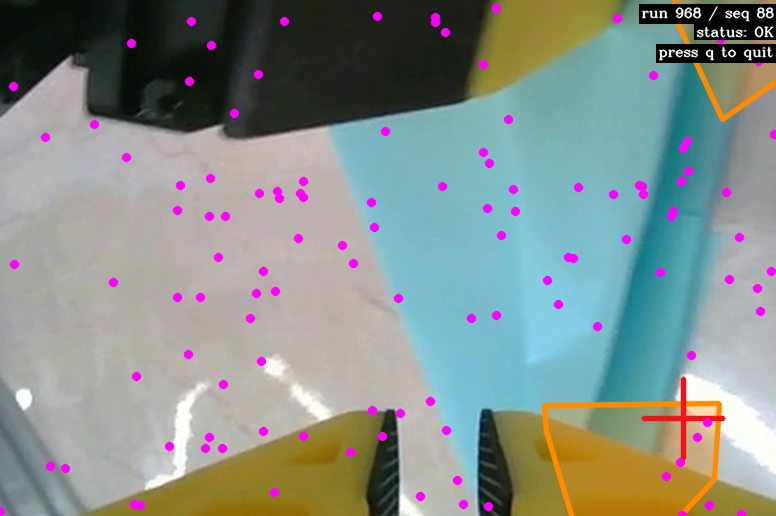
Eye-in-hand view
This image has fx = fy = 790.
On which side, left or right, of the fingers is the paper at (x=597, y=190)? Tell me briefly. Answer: The paper at (x=597, y=190)? right.
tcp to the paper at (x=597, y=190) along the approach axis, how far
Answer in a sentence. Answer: That'd be 6.2cm.
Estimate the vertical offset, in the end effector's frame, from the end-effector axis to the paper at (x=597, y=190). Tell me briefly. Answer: 0.1cm up in the wrist view.
